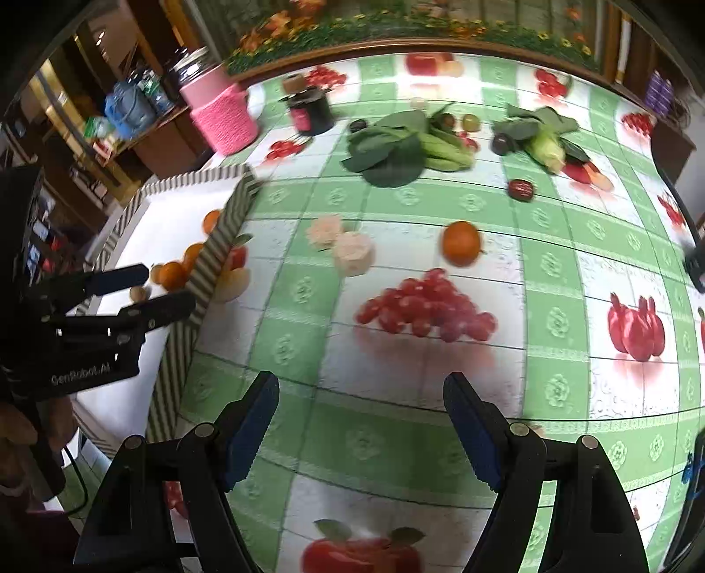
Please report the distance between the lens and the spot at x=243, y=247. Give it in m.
0.240 m

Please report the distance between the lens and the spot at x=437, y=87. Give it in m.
0.306 m

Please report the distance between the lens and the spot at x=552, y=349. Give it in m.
0.151 m

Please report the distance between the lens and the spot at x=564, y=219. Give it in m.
0.191 m

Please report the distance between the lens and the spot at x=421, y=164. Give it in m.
0.232 m

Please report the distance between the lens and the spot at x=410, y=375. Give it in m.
0.165 m

